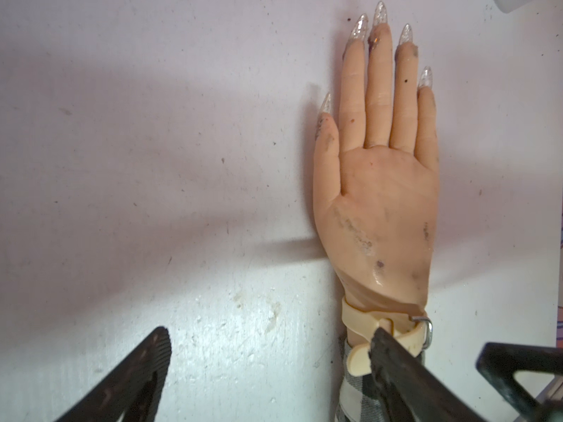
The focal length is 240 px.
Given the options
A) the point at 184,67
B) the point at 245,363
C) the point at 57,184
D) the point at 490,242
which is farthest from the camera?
the point at 490,242

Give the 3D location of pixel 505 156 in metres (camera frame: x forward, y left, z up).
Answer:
(0.322, -0.285, 0.066)

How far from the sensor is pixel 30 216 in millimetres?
89

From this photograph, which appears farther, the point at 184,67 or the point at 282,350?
the point at 282,350

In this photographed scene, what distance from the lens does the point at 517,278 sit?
14.28 inches

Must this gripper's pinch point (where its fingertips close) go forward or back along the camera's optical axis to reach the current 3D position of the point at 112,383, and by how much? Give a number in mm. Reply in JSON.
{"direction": "back", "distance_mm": 32}

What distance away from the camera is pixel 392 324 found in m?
0.15

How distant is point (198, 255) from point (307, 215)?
0.07 metres

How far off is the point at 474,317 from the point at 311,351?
24.3cm

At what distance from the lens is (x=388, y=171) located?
0.514 feet

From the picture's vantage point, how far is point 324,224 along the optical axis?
0.15 m

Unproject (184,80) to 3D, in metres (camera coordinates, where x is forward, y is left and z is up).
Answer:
(0.116, 0.049, 0.062)

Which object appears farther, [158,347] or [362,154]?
[362,154]

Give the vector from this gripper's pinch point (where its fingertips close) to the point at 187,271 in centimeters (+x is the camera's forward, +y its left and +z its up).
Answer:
(2.7, 4.4, 1.9)

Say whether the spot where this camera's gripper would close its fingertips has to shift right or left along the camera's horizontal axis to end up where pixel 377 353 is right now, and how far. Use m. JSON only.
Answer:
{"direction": "right", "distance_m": 0.043}

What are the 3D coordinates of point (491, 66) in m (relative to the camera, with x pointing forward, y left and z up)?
(0.293, -0.245, 0.159)

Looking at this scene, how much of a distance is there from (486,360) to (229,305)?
0.14 meters

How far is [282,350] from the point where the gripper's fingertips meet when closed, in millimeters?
74

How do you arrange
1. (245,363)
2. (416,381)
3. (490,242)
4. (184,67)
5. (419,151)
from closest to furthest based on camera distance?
(416,381) < (184,67) < (245,363) < (419,151) < (490,242)

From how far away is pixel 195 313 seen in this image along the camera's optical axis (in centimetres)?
12.7

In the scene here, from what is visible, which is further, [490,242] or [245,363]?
[490,242]

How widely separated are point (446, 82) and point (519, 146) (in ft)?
0.63

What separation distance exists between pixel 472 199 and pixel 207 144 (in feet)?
0.98

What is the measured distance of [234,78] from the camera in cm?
12.9

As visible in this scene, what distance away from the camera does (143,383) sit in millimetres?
74

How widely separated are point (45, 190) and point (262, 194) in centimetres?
10.0

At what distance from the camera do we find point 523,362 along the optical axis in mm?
127
